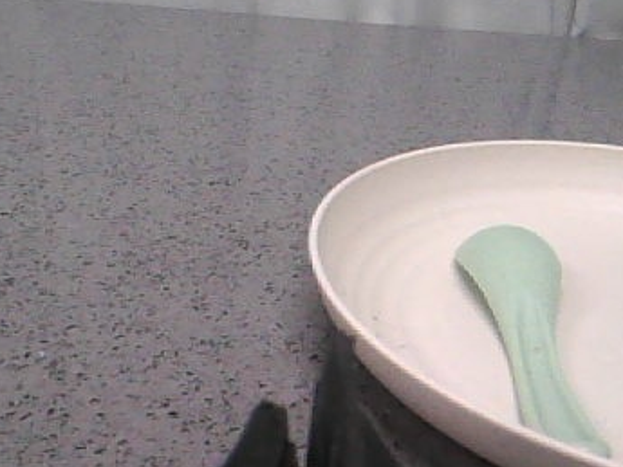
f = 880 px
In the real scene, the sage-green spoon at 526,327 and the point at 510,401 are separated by 3.1 cm, point to point.
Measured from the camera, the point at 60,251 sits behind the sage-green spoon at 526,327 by 5.0 cm.
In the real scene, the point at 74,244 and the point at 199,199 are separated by 6.5 cm, point to point.
